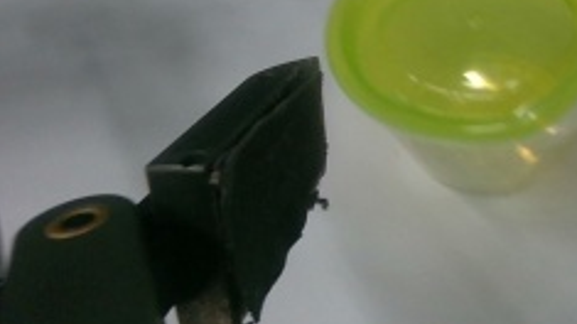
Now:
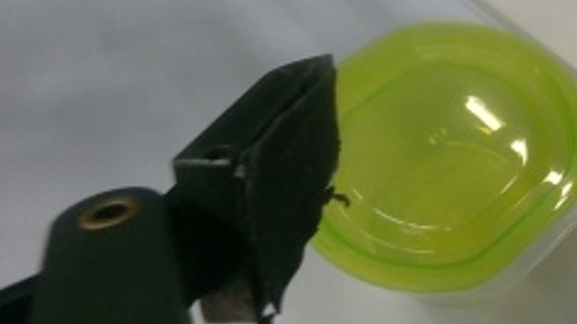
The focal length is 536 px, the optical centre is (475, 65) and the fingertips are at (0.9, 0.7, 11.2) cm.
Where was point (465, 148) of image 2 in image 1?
[498, 34]
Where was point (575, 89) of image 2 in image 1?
out of view
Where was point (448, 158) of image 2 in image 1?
[482, 41]
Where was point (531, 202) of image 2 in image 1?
[572, 71]
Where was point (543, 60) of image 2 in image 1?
out of view
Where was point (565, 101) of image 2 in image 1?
out of view
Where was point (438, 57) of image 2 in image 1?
out of view
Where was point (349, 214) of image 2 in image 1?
[386, 80]
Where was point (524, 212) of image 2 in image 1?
[565, 79]
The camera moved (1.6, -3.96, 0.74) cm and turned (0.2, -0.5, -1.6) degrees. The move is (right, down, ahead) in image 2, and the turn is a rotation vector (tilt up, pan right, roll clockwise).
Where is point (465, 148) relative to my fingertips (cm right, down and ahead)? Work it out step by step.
Match in image 1: (498, 34)
Lens distortion: small
Corrected for the turn = (498, 34) rotated by (-0.2, 0.5, 1.6) degrees = (504, 37)
Parallax in y = 37 - 148 = -111 px
Pixels from centre = 37 - 65 = -28 px
Depth = (focal length * move down - pixels from centre * move ahead) / parallax = (536 * (-3.96) - (-28) * 0.74) / (-111) = (-2122.56 - (-20.72)) / (-111) = -2101.84 / (-111) = 18.9 cm
Right of the camera = (x - centre x) * depth / focal length = (465 - 475) * 18.9 / 536 = -0.4 cm
Down from the camera = (y - centre y) * depth / focal length = (148 - 65) * 18.9 / 536 = 2.9 cm
Offset = (right, down, depth) - fingertips = (-0.4, 2.9, 18.9) - (0.9, 0.7, 11.2) = (-1.3, 2.2, 7.7) cm
Would the fingertips close on that exact spot? no
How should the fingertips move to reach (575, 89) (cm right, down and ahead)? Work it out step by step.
Match in image 1: out of view, so can't triangulate
Depth by eye: about 18.6 cm
Right of the camera = (x - centre x) * depth / focal length = (575 - 475) * 18.6 / 536 = 3.5 cm
Down from the camera = (y - centre y) * depth / focal length = (89 - 65) * 18.6 / 536 = 0.8 cm
Offset = (right, down, depth) - fingertips = (3.5, 0.8, 18.6) - (0.9, 0.7, 11.2) = (2.6, 0.1, 7.4) cm
Would the fingertips close on that exact spot? no
